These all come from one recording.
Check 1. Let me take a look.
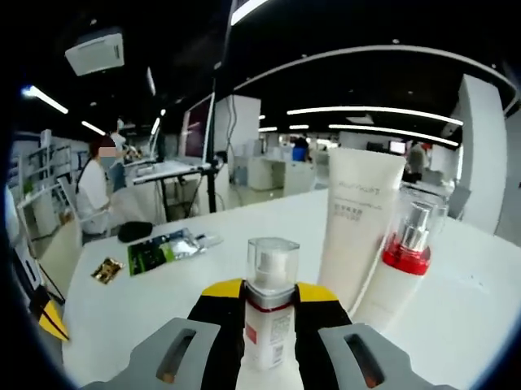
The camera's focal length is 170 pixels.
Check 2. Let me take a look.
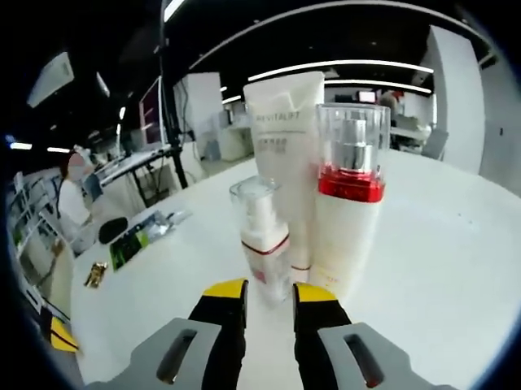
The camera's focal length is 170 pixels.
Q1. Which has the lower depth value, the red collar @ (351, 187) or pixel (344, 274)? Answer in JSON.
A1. {"value": "red collar @ (351, 187)"}

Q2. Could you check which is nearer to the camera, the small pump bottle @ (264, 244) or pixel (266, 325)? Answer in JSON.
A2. {"value": "small pump bottle @ (264, 244)"}

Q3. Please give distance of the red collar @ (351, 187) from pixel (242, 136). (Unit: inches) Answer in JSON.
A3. {"value_in": 136.6}

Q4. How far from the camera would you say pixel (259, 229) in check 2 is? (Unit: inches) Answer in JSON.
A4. {"value_in": 4.2}

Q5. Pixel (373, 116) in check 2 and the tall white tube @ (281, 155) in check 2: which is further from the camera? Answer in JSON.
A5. {"value": "tall white tube @ (281, 155) in check 2"}

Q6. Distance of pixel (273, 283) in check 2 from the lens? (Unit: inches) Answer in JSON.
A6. {"value_in": 4.9}

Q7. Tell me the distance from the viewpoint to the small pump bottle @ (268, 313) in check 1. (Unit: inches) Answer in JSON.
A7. {"value_in": 3.5}

